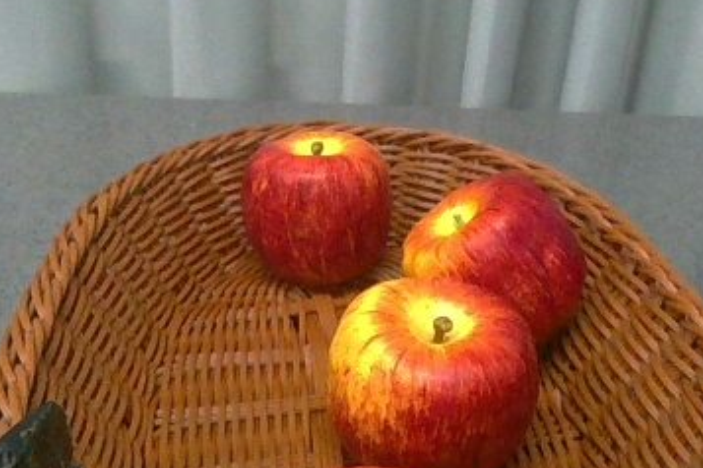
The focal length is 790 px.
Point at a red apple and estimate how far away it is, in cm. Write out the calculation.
Location: (318, 183)
Edges: (315, 130), (315, 284)
Size in pixels = 284 - 130 = 154 px
Real size ≈ 7.2 cm
Distance from the camera = focal length × real size / size in pixels = 790 × 7.2 / 154 = 36.9 cm
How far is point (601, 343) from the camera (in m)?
0.310
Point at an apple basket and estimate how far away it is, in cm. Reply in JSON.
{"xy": [182, 360], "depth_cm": 33.4}
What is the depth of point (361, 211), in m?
0.347
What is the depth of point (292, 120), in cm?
63.0
